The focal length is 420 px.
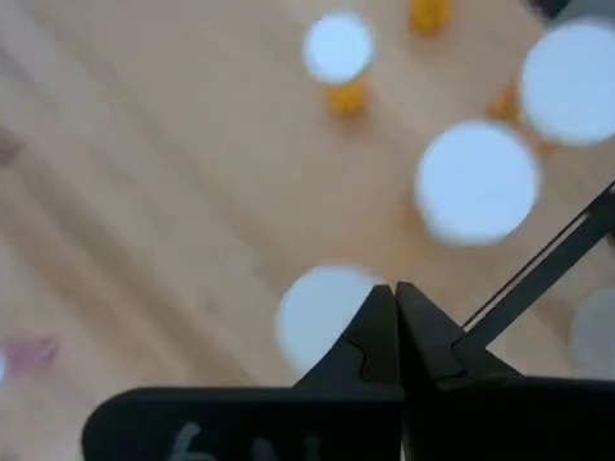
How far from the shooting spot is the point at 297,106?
0.22 m

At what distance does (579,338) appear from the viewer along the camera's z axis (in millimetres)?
328

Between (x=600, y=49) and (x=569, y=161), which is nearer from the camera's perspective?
(x=600, y=49)

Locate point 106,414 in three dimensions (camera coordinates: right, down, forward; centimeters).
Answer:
(-1.7, 1.6, 3.7)

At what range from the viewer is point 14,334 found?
41.8cm

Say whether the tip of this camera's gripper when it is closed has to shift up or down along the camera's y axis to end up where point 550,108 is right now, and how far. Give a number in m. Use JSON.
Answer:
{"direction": "up", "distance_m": 0.064}

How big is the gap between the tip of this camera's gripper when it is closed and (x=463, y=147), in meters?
0.07

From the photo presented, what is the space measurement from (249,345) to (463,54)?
295 mm

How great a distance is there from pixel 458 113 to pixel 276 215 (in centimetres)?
11.0

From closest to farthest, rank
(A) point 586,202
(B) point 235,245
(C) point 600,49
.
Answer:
1. (C) point 600,49
2. (A) point 586,202
3. (B) point 235,245

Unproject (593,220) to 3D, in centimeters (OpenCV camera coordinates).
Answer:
(13.0, -0.4, 17.6)

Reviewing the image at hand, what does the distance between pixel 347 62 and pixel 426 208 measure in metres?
0.06

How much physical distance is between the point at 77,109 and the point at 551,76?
39.9 centimetres

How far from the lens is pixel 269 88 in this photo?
0.23 m

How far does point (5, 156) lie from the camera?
0.41 metres

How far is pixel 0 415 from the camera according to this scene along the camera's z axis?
423mm

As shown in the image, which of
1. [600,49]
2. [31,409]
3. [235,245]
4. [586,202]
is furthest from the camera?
[31,409]

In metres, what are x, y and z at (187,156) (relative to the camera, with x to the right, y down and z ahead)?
(-0.065, -0.040, 0.233)

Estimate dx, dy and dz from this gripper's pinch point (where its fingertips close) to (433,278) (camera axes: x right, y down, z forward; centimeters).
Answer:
(4.6, 0.7, 10.8)

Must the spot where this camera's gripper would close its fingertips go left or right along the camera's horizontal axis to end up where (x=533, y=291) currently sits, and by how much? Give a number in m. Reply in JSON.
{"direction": "right", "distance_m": 0.082}

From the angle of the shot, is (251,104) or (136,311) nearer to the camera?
(251,104)

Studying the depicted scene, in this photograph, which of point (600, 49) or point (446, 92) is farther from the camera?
point (446, 92)

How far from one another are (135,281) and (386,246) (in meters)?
0.27

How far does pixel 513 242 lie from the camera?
0.684 ft

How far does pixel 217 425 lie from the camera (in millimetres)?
36

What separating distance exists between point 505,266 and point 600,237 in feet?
0.15

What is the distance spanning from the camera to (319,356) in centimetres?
16.0
